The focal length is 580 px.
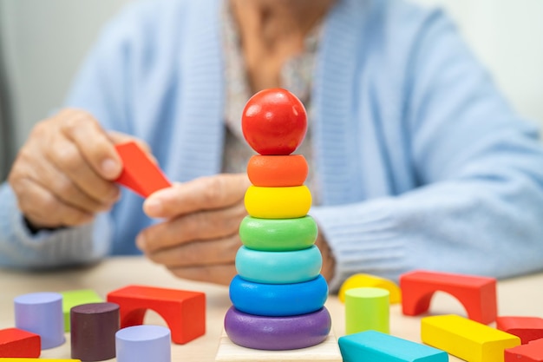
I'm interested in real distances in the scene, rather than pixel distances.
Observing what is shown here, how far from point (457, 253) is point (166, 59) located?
0.72 metres

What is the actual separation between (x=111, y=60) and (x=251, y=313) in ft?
3.02

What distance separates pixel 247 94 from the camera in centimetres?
114

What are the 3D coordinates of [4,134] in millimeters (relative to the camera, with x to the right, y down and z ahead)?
(-782, -137, 1716)

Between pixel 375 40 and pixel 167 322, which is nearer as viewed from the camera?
pixel 167 322

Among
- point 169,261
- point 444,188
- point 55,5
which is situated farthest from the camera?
point 55,5

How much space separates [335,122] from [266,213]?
704 millimetres

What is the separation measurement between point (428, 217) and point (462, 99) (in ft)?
1.18

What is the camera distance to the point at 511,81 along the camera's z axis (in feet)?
4.76

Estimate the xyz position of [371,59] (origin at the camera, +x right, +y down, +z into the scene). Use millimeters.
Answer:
(201, -243, 1172)

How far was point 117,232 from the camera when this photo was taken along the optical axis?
46.7 inches

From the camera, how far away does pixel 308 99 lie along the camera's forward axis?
1156 millimetres

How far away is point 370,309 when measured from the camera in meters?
0.53

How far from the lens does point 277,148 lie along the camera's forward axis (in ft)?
1.47

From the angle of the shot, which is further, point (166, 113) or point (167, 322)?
point (166, 113)

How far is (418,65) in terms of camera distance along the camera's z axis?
3.78 feet

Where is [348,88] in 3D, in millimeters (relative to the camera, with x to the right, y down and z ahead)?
(150, -182, 1146)

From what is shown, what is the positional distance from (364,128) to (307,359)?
776 mm

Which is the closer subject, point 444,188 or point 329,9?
point 444,188

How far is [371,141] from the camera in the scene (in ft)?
3.69

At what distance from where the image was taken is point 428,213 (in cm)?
79

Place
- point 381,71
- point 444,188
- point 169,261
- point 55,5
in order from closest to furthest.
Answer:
point 169,261
point 444,188
point 381,71
point 55,5

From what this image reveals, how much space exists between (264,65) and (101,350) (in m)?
0.79
